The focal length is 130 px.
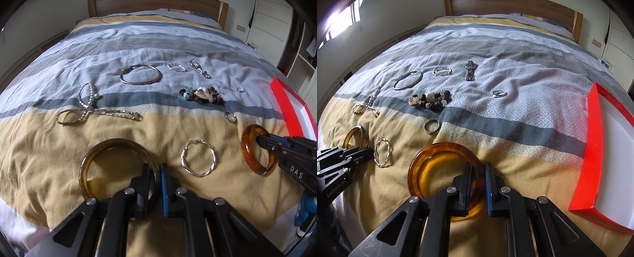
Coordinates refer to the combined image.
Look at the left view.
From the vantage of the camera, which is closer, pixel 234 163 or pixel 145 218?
pixel 145 218

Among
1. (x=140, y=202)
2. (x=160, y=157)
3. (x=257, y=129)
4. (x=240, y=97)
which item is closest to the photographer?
(x=140, y=202)

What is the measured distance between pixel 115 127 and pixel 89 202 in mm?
85

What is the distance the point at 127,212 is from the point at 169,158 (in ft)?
0.21

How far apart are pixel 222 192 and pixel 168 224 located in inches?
2.14

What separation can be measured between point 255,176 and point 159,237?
0.12 m

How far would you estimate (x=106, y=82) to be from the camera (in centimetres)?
18.0

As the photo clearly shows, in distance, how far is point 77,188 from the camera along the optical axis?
3.36 inches

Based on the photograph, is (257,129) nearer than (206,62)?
Yes

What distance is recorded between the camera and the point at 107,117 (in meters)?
0.14

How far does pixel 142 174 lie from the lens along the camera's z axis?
3.77 inches

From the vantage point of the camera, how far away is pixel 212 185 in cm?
9.9

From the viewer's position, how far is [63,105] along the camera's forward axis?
5.81 inches

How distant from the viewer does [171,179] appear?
9.0 cm

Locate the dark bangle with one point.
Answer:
(117,170)

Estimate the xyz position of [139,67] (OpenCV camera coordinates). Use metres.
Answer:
(-0.034, -0.114, 0.213)

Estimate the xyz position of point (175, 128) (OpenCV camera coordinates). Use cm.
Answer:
(1.9, 0.0, 13.4)

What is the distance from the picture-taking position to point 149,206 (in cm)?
8.6
